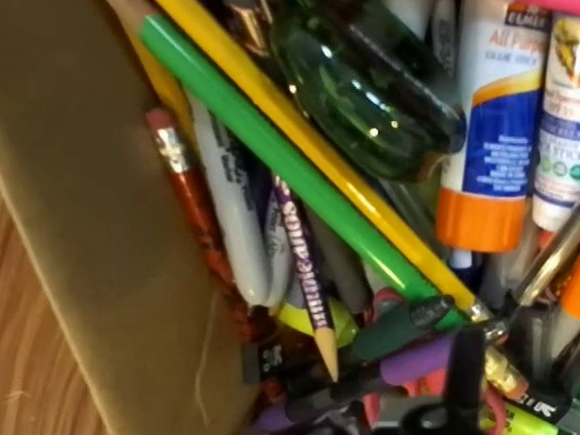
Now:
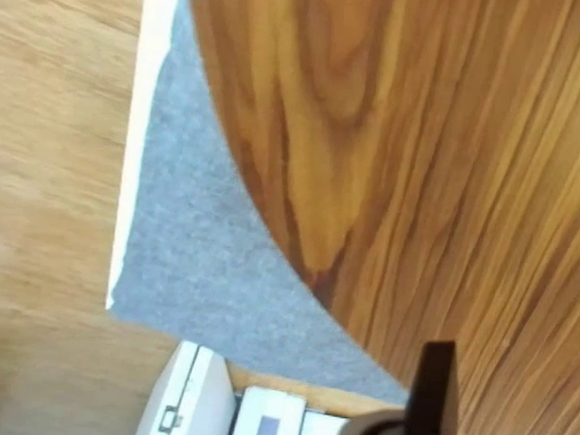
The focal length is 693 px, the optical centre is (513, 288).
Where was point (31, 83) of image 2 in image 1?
out of view
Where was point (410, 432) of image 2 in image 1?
on the gripper
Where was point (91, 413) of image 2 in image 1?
out of view
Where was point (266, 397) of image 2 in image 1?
out of view
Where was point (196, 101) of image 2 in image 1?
out of view
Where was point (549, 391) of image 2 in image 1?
out of view
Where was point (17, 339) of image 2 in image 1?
out of view
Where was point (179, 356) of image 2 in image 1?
out of view
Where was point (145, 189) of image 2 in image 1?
out of view
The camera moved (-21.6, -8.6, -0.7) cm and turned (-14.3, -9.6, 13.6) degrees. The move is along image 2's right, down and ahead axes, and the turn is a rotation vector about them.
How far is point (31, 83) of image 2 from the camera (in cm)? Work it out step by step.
In image 1: out of view, so can't triangulate
Depth by eye ≈ 120.9 cm
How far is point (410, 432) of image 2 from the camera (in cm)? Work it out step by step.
In image 1: it moves with the camera, so can't triangulate
Depth by eye ≈ 11.6 cm
